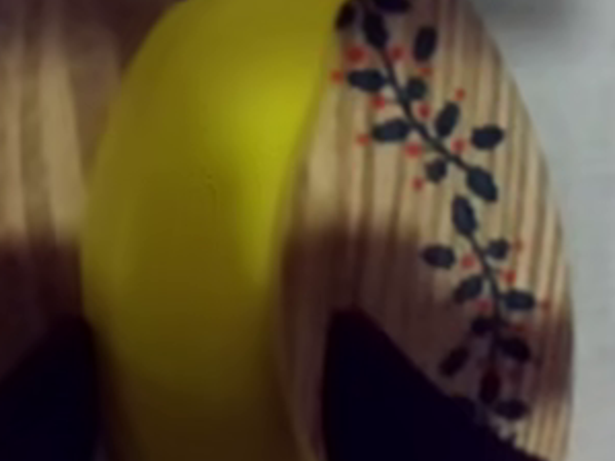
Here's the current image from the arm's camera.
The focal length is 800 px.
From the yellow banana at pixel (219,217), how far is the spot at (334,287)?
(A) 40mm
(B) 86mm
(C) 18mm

(A)

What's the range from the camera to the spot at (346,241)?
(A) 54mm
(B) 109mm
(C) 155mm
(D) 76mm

(C)

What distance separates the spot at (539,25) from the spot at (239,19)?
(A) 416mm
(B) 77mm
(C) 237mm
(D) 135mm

(B)

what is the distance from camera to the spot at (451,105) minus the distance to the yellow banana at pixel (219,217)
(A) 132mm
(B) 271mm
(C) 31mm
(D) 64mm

(C)

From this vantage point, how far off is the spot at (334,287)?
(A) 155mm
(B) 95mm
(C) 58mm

(A)

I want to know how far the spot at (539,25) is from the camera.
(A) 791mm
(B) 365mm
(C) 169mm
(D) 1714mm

(C)

